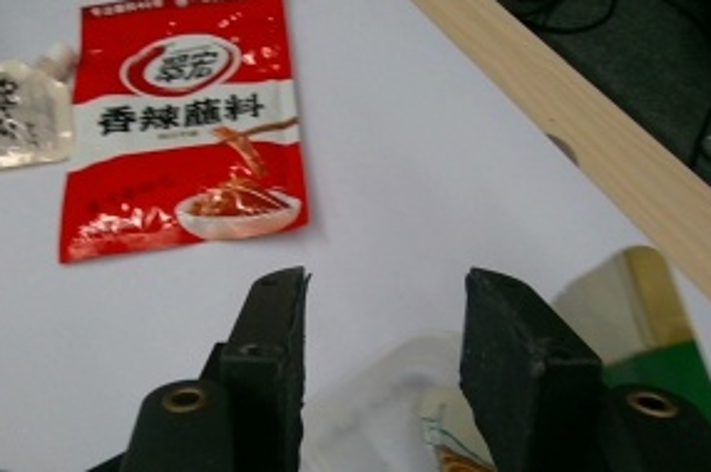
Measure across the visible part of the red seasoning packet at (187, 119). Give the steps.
Real span ≈ 14.7 cm
Edges: (80, 133), (294, 106)
Span in the image = √((294 - 80)² + (133 - 106)²) = 216 px
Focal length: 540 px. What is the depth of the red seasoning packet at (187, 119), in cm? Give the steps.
Distance from the camera = focal length · real span / span in the image = 540 · 14.7 / 216 = 36.8 cm
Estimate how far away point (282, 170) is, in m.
0.35
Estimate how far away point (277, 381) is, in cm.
7.1
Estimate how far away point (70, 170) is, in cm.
35.6
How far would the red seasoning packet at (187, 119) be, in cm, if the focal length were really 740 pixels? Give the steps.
Distance from the camera = focal length · real span / span in the image = 740 · 14.7 / 216 = 50.4 cm
